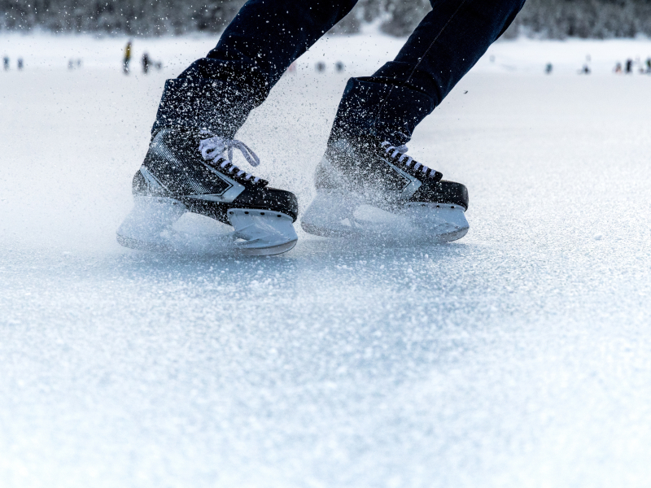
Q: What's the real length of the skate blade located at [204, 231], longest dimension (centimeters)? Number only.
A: 29
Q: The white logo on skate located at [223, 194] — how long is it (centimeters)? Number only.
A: 9
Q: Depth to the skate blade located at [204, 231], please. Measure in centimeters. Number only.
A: 169
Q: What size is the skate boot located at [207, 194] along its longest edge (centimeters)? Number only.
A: 28
